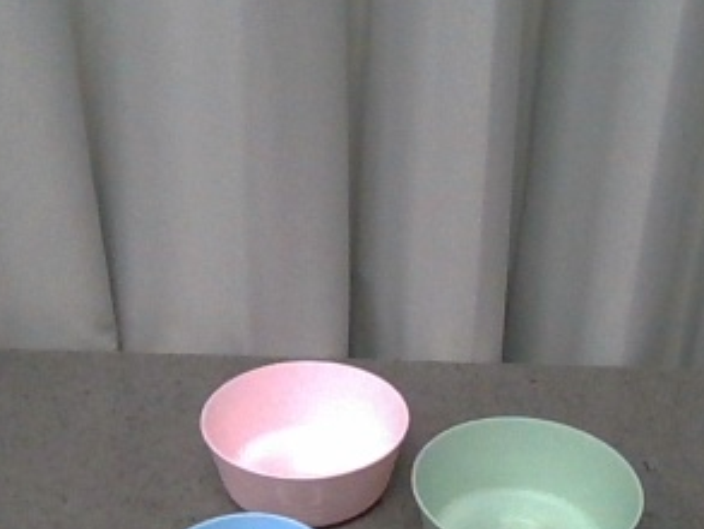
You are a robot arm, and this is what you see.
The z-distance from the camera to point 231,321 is 70.8 cm.
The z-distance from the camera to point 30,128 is 62.8 cm.
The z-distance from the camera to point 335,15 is 61.4 cm.
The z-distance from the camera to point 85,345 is 71.7 cm.
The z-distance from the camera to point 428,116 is 63.9 cm.
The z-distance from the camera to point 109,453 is 59.5 cm.
